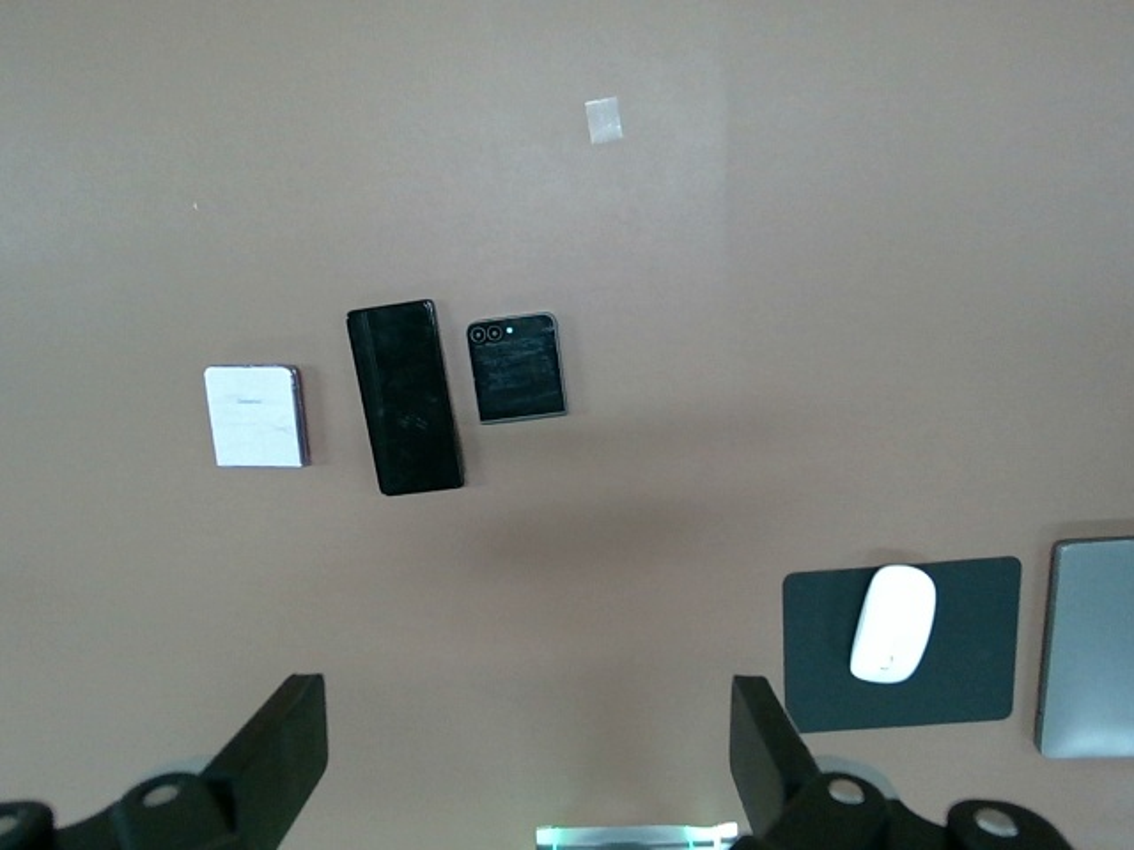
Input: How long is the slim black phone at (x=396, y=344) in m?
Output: 0.157 m
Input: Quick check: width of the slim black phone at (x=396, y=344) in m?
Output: 0.071 m
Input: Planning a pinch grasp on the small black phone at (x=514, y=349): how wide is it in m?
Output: 0.073 m
